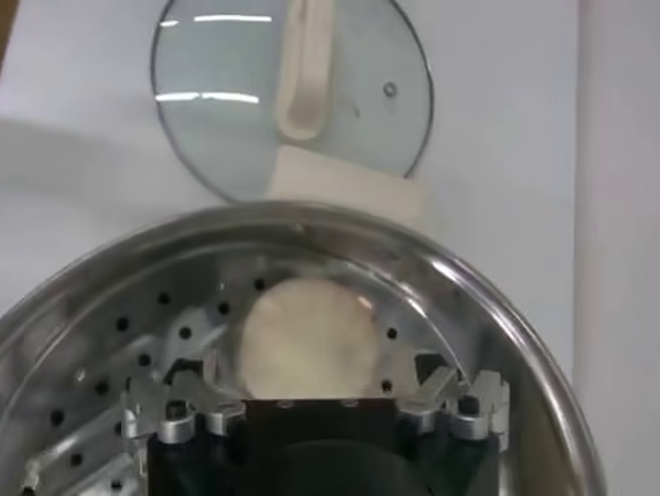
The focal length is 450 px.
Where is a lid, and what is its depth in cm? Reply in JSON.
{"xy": [218, 38], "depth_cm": 43.1}
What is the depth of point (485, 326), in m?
0.24
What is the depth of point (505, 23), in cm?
50.0
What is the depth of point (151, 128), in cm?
40.6
